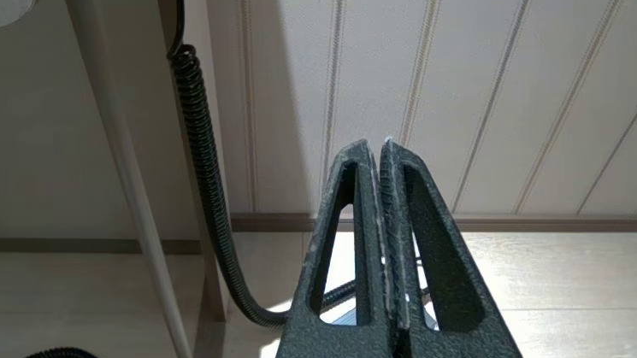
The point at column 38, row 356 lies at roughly 0.881 meters from the camera.
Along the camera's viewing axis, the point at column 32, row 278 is 0.990 meters out.
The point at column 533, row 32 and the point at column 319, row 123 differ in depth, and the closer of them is the point at column 533, row 32.
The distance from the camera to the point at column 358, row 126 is 0.886 meters.
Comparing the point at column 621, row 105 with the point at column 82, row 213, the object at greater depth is the point at column 82, row 213.
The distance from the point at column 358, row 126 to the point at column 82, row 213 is 0.529 meters.
